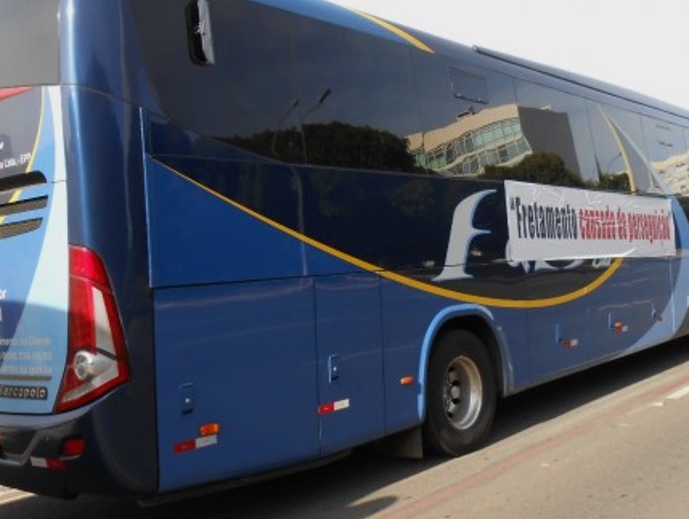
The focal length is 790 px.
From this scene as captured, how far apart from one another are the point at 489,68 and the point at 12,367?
16.1 feet

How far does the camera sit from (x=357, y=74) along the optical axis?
5760 millimetres

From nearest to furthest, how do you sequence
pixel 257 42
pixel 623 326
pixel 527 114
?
pixel 257 42, pixel 527 114, pixel 623 326

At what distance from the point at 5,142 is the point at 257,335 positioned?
1.81 metres

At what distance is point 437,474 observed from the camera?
6.11m

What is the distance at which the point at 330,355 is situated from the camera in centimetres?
523

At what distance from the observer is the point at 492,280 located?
6937 millimetres

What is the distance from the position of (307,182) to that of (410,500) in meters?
2.30

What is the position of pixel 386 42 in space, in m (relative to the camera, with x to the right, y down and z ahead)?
(0.33, -1.72, 6.15)

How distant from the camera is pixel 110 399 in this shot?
4.11 metres

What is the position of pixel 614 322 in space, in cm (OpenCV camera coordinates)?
(307, 71, 893)

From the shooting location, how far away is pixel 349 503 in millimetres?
5589

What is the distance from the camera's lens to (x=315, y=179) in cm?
525

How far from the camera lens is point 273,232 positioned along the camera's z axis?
4919 mm

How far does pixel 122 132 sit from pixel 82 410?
4.78ft

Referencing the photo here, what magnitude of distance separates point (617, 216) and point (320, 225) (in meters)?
5.17

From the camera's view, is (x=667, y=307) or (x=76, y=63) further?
(x=667, y=307)

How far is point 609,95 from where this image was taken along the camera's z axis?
9.56 meters

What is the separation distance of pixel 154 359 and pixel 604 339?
5.94 m

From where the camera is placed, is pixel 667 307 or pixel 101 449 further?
pixel 667 307

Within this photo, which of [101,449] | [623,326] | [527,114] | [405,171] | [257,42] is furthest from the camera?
[623,326]

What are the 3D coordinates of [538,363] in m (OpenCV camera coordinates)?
(1.85, 0.99, 7.51)

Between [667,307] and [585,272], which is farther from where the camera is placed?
[667,307]
